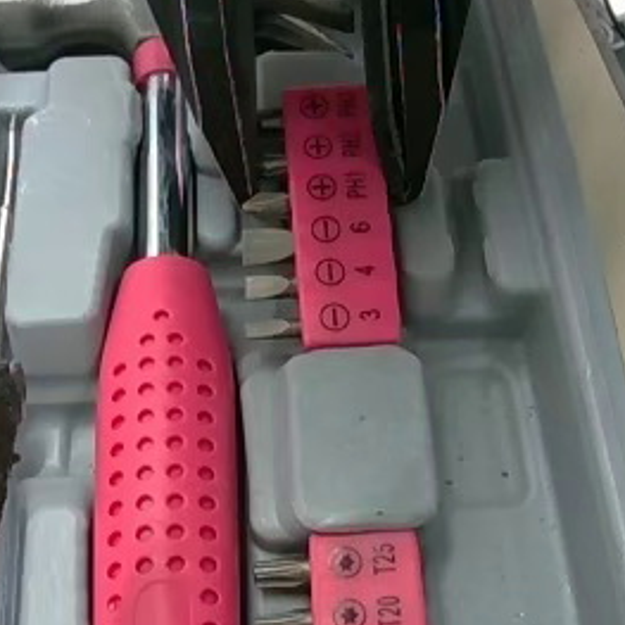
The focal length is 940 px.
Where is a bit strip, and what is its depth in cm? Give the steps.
Location: (336, 210)
Endpoints: (293, 219), (390, 212)
Size in the image = sqrt((390 - 293)^2 + (219 - 212)^2) = 97 px
True size ≈ 1.7 cm
Distance = focal length * true size / size in the image = 940 * 1.7 / 97 = 16.5 cm
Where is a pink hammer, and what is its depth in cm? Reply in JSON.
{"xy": [174, 614], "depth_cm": 13.2}
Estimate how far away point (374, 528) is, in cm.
13.7
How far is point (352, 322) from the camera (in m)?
0.15
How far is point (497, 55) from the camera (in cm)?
17.8
